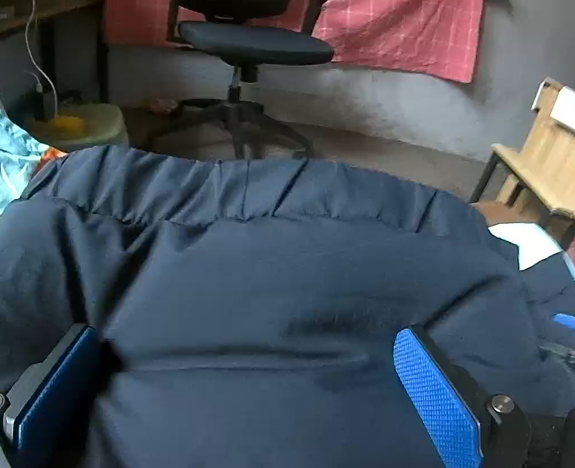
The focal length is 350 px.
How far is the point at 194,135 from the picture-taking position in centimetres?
136.8

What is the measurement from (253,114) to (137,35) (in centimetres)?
61.1

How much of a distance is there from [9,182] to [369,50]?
166.5 centimetres

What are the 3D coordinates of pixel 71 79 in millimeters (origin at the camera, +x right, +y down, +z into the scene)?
(-1025, -756, 1314)

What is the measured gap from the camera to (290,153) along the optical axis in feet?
4.728

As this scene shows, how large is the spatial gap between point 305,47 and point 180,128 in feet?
1.959

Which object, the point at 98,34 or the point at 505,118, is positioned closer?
the point at 98,34

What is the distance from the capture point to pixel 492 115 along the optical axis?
180.8 centimetres

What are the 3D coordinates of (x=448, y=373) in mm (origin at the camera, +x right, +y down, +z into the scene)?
(47, 39, 86)

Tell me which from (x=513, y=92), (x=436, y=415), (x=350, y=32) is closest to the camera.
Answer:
(x=436, y=415)

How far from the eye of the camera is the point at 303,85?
62.69 inches

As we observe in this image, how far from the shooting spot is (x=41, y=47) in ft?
3.724

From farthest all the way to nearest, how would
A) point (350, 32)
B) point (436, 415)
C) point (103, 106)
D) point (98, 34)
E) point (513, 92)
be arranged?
point (513, 92) → point (350, 32) → point (98, 34) → point (103, 106) → point (436, 415)

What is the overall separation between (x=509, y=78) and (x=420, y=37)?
2.287 feet

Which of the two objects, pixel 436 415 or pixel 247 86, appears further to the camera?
pixel 247 86

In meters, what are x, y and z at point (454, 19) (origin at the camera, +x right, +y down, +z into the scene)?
(0.919, -1.103, 1.420)

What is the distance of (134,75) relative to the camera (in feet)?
4.576

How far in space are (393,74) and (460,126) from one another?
1.897ft

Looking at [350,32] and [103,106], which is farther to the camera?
[350,32]

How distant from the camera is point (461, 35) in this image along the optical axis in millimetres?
1447

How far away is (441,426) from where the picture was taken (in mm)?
78

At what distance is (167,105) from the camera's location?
1484 mm

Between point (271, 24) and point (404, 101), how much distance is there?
846 millimetres
